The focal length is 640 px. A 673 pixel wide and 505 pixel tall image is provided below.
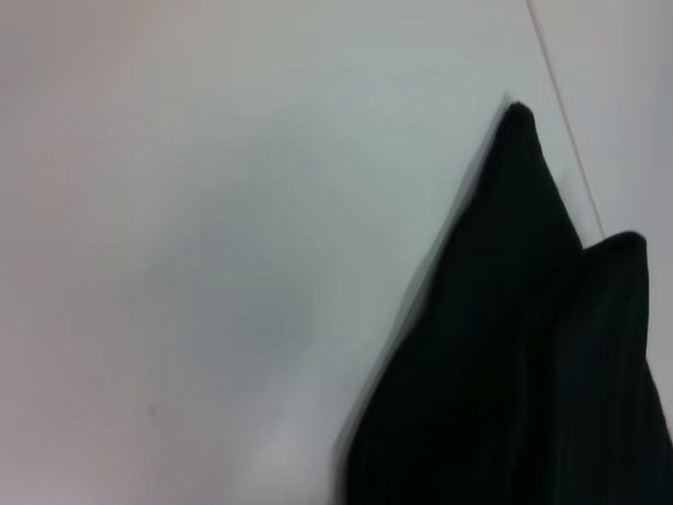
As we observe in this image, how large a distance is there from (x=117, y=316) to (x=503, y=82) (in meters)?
0.21

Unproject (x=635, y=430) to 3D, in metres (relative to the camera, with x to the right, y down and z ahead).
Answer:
(0.156, 0.093, 0.341)

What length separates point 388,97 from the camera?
213 millimetres

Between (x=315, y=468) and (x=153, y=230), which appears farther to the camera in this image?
(x=315, y=468)

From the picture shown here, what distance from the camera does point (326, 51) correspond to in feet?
0.62

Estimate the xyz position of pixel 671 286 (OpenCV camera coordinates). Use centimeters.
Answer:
(24.8, 2.5, 48.6)

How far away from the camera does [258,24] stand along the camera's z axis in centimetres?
16.7

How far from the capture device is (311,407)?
0.17m

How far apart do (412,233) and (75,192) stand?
0.12 metres

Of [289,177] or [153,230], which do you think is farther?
[289,177]

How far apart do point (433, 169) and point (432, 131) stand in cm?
1.4

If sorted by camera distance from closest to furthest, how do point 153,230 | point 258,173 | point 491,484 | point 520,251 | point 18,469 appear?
point 18,469
point 153,230
point 258,173
point 491,484
point 520,251

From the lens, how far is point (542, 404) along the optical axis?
0.23m

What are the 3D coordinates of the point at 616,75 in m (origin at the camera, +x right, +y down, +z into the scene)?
(0.172, -0.109, 0.403)

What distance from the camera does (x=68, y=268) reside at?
0.405 ft

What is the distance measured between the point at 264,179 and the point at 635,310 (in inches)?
8.73

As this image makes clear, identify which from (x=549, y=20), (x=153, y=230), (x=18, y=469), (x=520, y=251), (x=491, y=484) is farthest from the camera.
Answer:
(x=549, y=20)

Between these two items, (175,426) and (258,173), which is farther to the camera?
(258,173)

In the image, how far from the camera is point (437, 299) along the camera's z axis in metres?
0.22

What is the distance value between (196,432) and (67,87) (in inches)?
3.05

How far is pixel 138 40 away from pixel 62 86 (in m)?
0.02

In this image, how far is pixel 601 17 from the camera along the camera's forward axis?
385 millimetres

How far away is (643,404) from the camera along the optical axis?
13.86 inches
